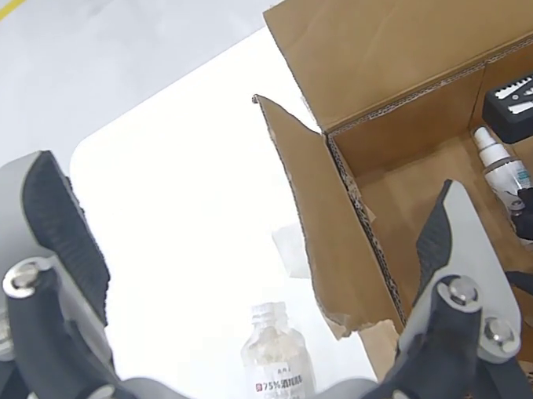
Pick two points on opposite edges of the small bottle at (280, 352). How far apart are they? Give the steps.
Actual span ≈ 8.1 cm
Opposite edges: (243, 360), (306, 348)
Span in pixels = √((306 − 243)² + (360 − 348)²) = 64 px
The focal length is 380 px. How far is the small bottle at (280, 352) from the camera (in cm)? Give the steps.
Distance from the camera = focal length × actual span / span in pixels = 380 × 8.1 / 64 = 48.1 cm
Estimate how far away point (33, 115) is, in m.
1.764
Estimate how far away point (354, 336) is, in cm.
43.0
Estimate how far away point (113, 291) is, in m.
0.576
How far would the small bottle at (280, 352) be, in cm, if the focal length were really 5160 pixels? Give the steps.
Distance from the camera = focal length × actual span / span in pixels = 5160 × 8.1 / 64 = 653.1 cm
